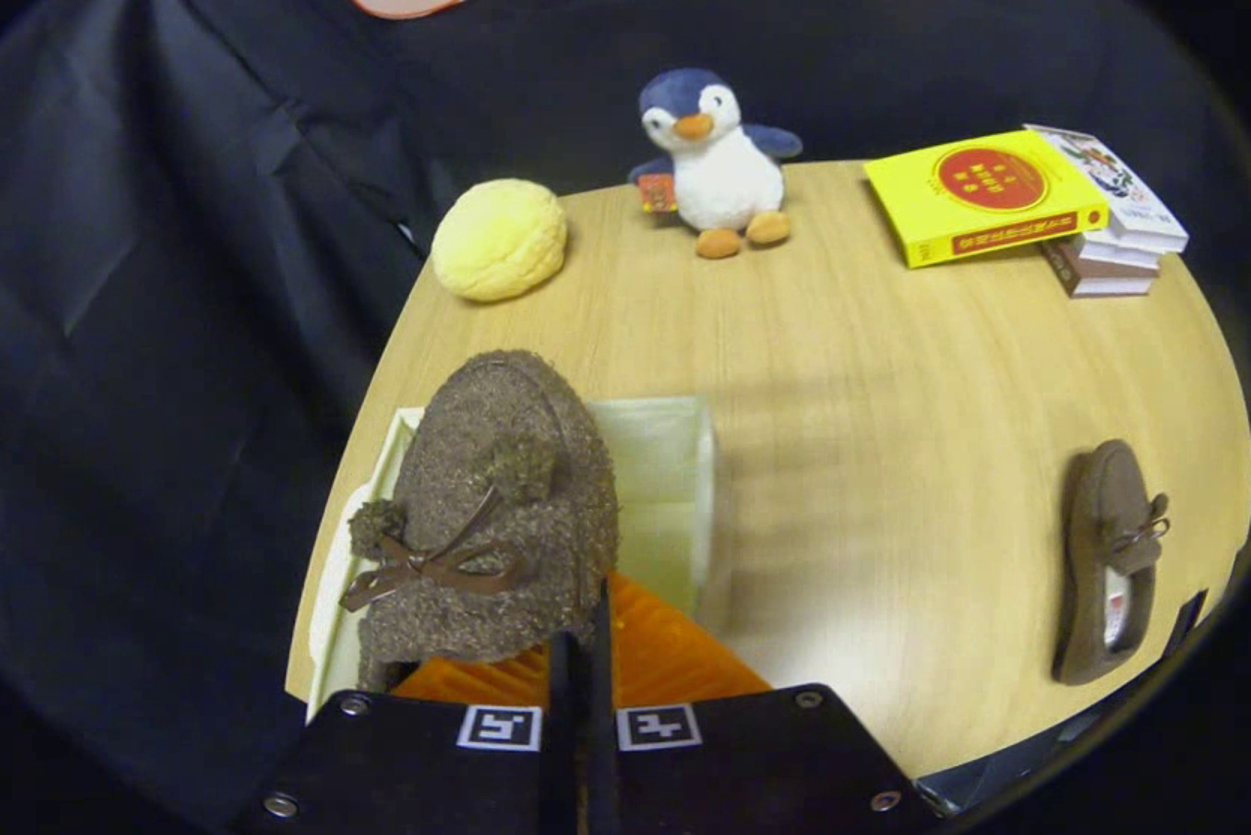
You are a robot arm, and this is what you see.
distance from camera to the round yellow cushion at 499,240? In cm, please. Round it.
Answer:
49
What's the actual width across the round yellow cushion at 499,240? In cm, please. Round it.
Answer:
15
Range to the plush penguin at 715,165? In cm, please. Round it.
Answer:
42
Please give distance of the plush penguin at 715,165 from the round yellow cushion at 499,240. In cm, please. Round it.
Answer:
24
